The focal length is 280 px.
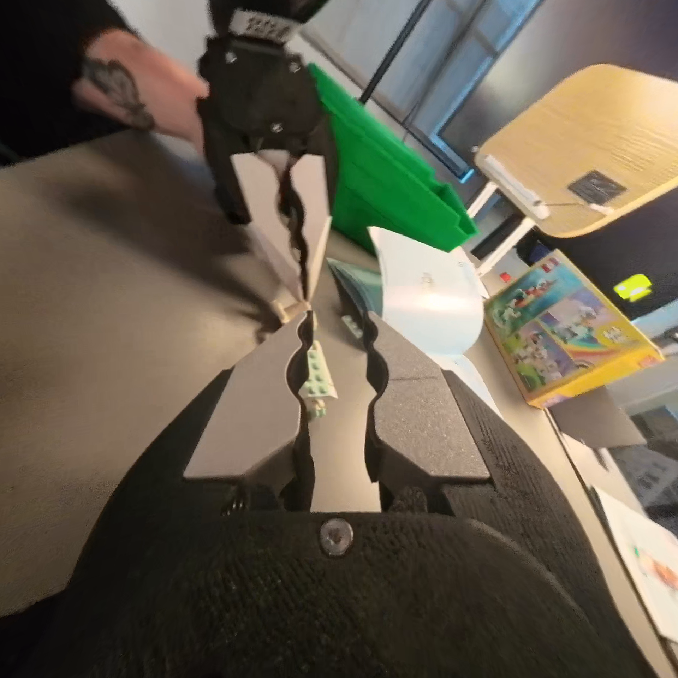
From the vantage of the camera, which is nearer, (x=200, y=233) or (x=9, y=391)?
(x=9, y=391)

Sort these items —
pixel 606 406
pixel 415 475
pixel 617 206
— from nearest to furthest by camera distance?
1. pixel 415 475
2. pixel 617 206
3. pixel 606 406

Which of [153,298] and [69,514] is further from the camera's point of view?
[153,298]

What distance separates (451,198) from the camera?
455mm

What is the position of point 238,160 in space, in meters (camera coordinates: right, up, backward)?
(-0.063, 0.113, -0.179)

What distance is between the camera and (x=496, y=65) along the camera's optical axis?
1.08 meters

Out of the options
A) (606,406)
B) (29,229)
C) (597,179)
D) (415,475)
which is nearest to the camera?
(415,475)

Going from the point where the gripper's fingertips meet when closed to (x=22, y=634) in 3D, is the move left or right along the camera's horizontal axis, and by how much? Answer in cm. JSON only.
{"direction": "left", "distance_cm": 9.0}

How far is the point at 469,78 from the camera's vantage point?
2185 mm

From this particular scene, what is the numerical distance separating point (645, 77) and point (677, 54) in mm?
1100

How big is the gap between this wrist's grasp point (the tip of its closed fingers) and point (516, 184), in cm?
52.0

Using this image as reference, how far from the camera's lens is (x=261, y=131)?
0.18 metres

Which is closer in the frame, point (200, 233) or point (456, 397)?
point (456, 397)

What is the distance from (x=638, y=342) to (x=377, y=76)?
85.9 centimetres

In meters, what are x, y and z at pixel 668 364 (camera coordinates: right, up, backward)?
(4.338, -0.332, -3.739)

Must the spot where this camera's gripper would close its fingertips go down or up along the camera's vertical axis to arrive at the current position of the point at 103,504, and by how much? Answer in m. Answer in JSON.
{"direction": "down", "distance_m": 0.075}

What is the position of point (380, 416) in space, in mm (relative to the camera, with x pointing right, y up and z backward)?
(11, -21, -78)

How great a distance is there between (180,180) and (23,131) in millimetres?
101

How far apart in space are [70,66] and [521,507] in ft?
1.14

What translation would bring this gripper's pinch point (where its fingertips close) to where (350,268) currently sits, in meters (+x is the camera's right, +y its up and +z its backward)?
(0.012, 0.060, -0.145)

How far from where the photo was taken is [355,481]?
17.1 centimetres

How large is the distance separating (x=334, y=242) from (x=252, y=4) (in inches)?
8.49

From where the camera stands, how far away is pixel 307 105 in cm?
19.1

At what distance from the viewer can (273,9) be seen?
14.1cm

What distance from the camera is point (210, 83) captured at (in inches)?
6.54

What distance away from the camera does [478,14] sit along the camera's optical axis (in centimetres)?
196.1

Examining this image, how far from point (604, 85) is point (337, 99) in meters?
0.47
